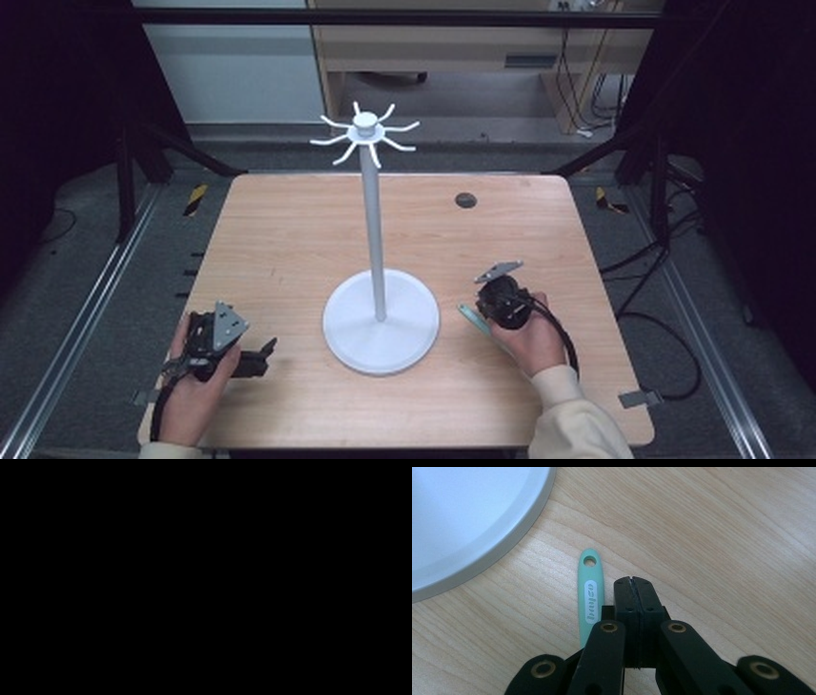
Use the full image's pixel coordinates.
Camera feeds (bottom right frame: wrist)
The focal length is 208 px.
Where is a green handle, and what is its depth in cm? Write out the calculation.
Position in the image: (590, 595)
Edges: (578, 598), (604, 598)
Apparent span = 604 - 578 = 26 px
Actual span: about 1.5 cm
Depth = focal length * actual span / apparent span = 208 * 1.5 / 26 = 12.0 cm
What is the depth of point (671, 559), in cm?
13.7
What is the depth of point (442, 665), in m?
0.108
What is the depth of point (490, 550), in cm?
11.9
